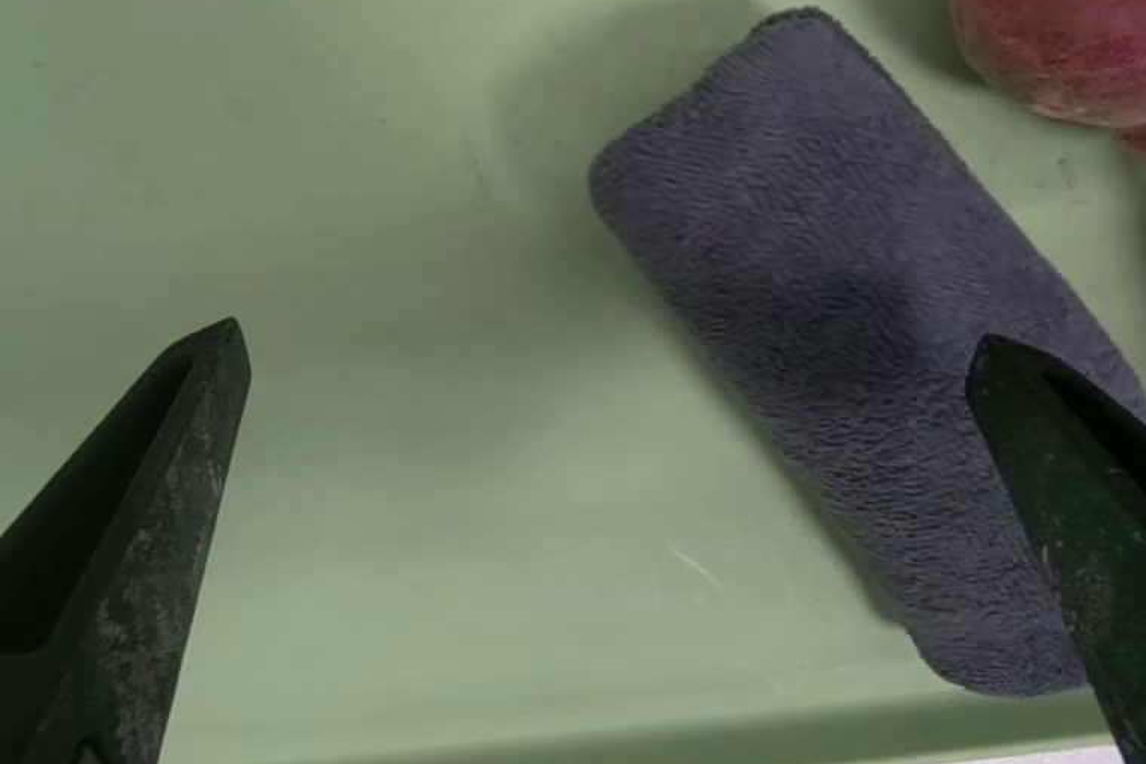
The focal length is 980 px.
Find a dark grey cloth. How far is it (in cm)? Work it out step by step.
Position in the image: (815, 232)
Edges: (784, 454), (1047, 262)
Size in the image = sqrt((1047 - 784)^2 + (454 - 262)^2) = 326 px
True size: about 5.0 cm
Distance from the camera = focal length * true size / size in the image = 980 * 5.0 / 326 = 15.0 cm
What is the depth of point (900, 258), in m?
0.142
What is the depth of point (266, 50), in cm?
17.6
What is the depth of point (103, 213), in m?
0.181
